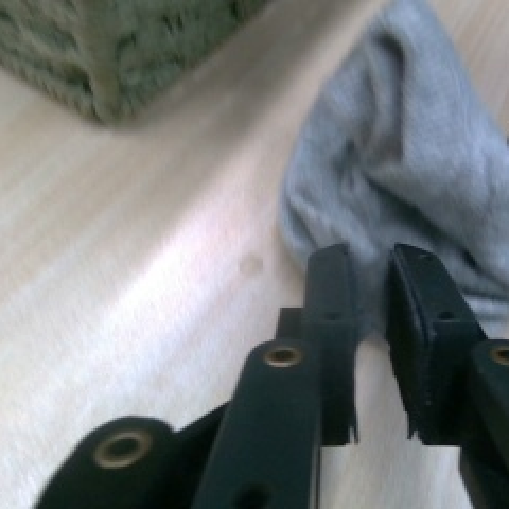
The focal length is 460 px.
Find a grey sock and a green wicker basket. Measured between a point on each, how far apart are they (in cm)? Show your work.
Grey sock: pixel (406, 174), depth ≈ 8.9 cm
Green wicker basket: pixel (100, 49), depth ≈ 10.1 cm
Gap in the image plane ≈ 7.2 cm
Depth gap = 10.1 - 8.9 = 1.2 cm
Distance = √(gap in the image plane² + depth gap²) = √(7.2² + 1.2²) = 7.3 cm
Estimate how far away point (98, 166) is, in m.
0.117
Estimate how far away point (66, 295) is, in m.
0.101
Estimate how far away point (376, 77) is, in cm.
9.2
